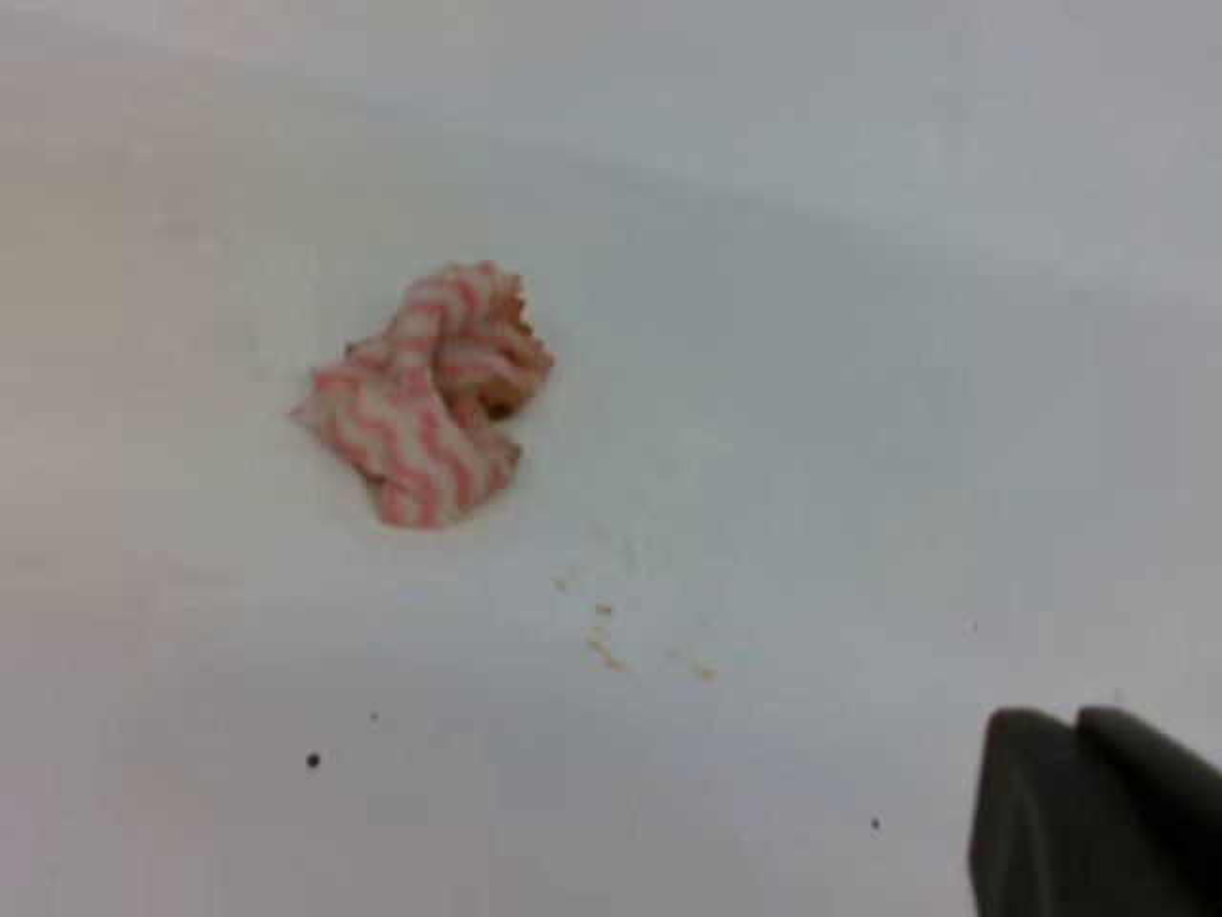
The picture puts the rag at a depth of 0.384 m.
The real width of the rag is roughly 0.068 m.
